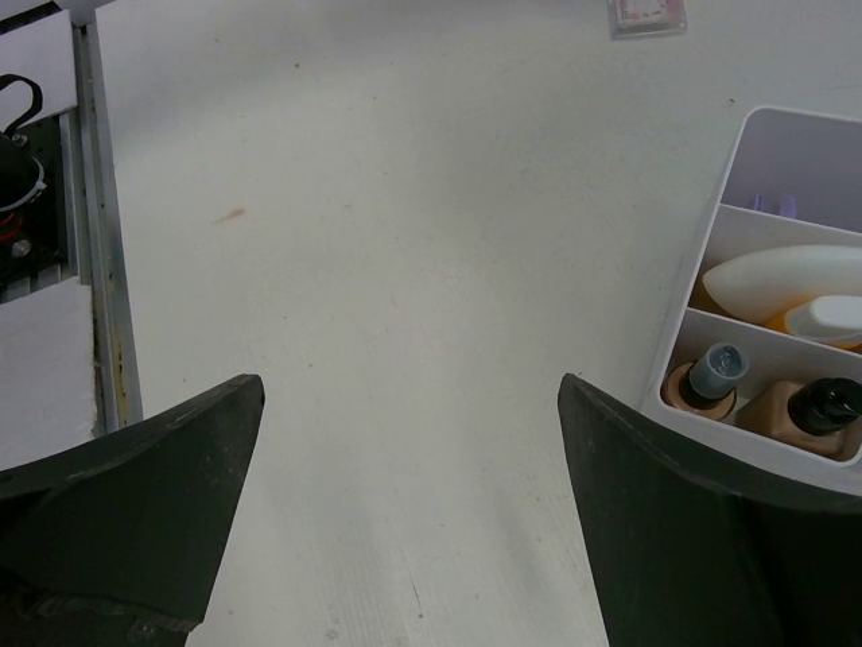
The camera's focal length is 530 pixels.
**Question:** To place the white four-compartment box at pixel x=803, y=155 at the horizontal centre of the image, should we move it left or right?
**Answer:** left

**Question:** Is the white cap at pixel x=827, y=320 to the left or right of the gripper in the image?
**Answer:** right

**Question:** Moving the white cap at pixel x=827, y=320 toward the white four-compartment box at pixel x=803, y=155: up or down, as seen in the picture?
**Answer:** up

